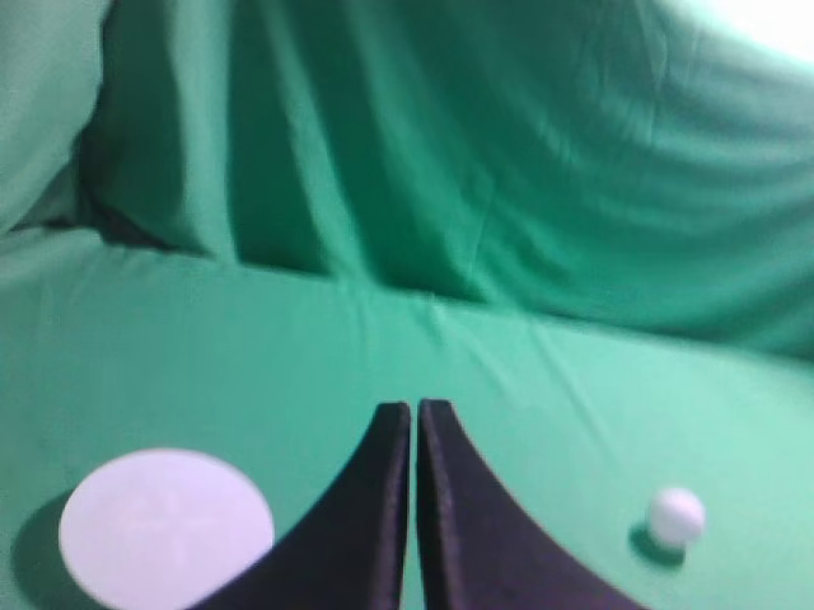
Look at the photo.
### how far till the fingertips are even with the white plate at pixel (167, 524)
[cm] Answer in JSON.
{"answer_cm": 19.1}

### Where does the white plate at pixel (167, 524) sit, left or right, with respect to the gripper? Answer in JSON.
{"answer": "left"}

